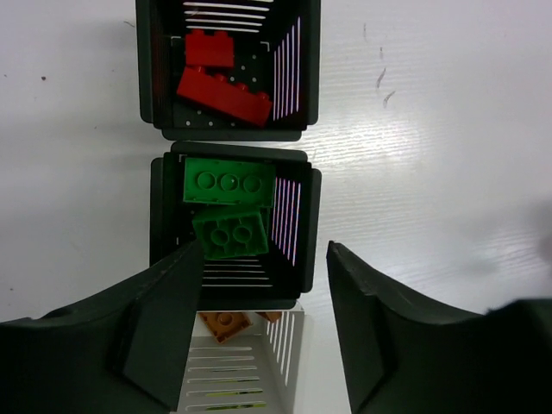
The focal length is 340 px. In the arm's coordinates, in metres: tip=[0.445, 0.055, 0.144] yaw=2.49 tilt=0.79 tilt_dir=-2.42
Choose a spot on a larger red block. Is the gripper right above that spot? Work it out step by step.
Larger red block: at (213, 92)
Going straight down, the gripper lands at: (247, 225)
Gap right in the picture ≈ -0.019 m
Gap up in the picture ≈ 0.090 m
Picture right, in the arm's axes = (cos(yaw), sin(yaw)) = (cos(2.49), sin(2.49)) = (-0.795, 0.606)
Picture up, in the arm's axes = (-sin(yaw), cos(yaw)) = (-0.606, -0.795)
Move = gap right × picture right + gap up × picture up = -0.019 × (-0.795, 0.606) + 0.090 × (-0.606, -0.795) = (-0.039, -0.083) m
Target = tip + move = (0.445, 0.055) + (-0.039, -0.083) = (0.406, -0.028) m
Distance to move = √((-0.039)² + (-0.083)²) = 0.092 m
Lined up (within 0.02 m)? 0.092 ≥ 0.02, so no
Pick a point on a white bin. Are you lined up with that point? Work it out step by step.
White bin: at (252, 374)
Going straight down, the gripper lands at: (247, 225)
Gap right in the picture ≈ 0.002 m
Gap up in the picture ≈ -0.112 m
Picture right, in the arm's axes = (cos(yaw), sin(yaw)) = (cos(2.49), sin(2.49)) = (-0.795, 0.606)
Picture up, in the arm's axes = (-sin(yaw), cos(yaw)) = (-0.606, -0.795)
Move = gap right × picture right + gap up × picture up = 0.002 × (-0.795, 0.606) + (-0.112) × (-0.606, -0.795) = (0.066, 0.090) m
Target = tip + move = (0.445, 0.055) + (0.066, 0.090) = (0.511, 0.145) m
Distance to move = √(0.066² + 0.090²) = 0.112 m
Lined up (within 0.02 m)? 0.112 ≥ 0.02, so no
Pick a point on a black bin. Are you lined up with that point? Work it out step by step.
Black bin: at (274, 34)
Going straight down, the gripper lands at: (247, 225)
Gap right in the picture ≈ 0.023 m
Gap up in the picture ≈ 0.131 m
Picture right, in the arm's axes = (cos(yaw), sin(yaw)) = (cos(2.49), sin(2.49)) = (-0.795, 0.606)
Picture up, in the arm's axes = (-sin(yaw), cos(yaw)) = (-0.606, -0.795)
Move = gap right × picture right + gap up × picture up = 0.023 × (-0.795, 0.606) + 0.131 × (-0.606, -0.795) = (-0.098, -0.090) m
Target = tip + move = (0.445, 0.055) + (-0.098, -0.090) = (0.347, -0.035) m
Distance to move = √((-0.098)² + (-0.090)²) = 0.133 m
Lined up (within 0.02 m)? 0.133 ≥ 0.02, so no
